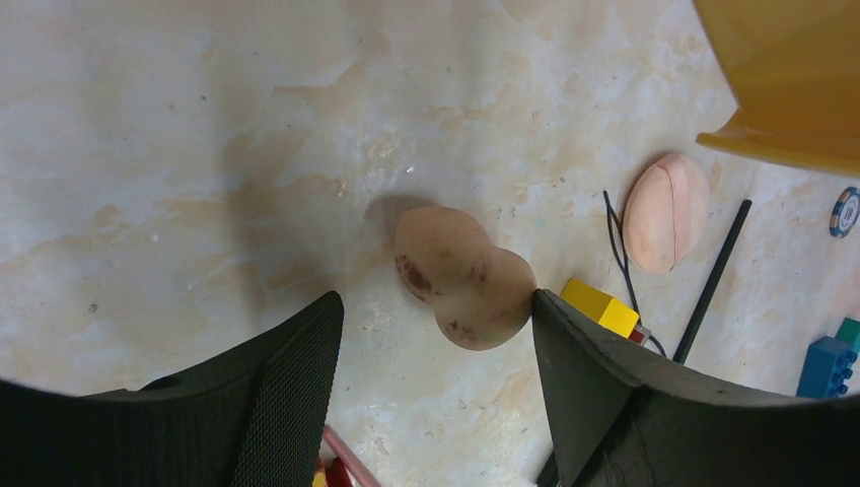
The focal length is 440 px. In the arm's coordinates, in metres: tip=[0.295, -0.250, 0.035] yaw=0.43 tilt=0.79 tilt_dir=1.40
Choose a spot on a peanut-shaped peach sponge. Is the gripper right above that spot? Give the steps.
Peanut-shaped peach sponge: pixel (463, 276)
Spot straight below the gripper: (437, 300)
Error right in the image ≈ 0.002 m
Error up in the image ≈ 0.012 m
Image right, in the arm's axes = (cos(yaw), sin(yaw)) = (cos(0.43), sin(0.43)) = (0.909, 0.417)
Image up, in the arm's axes = (-sin(yaw), cos(yaw)) = (-0.417, 0.909)
Move = error right · image right + error up · image up = 0.002 · (0.909, 0.417) + 0.012 · (-0.417, 0.909) = (-0.003, 0.012) m
New position = tip + move = (0.295, -0.250) + (-0.003, 0.012) = (0.292, -0.238) m
Distance to move = √((-0.003)² + 0.012²) = 0.012 m
Lined up (within 0.02 m)? 0.012 < 0.02, so yes
